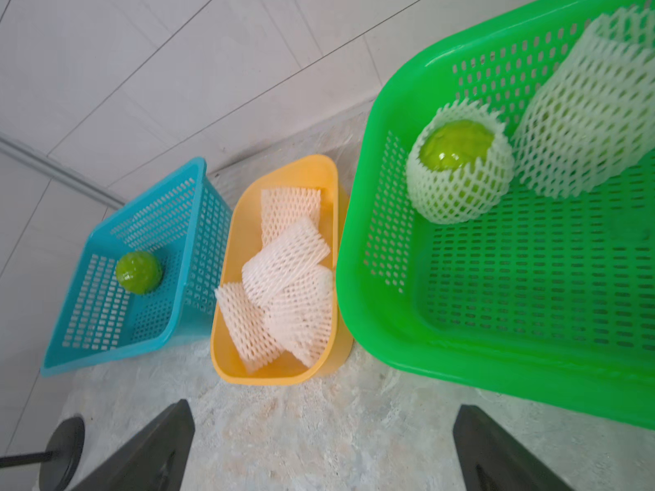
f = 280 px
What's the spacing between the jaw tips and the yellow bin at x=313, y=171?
Distance from the claw tips to the yellow bin at x=313, y=171 is estimated at 30.0 centimetres.
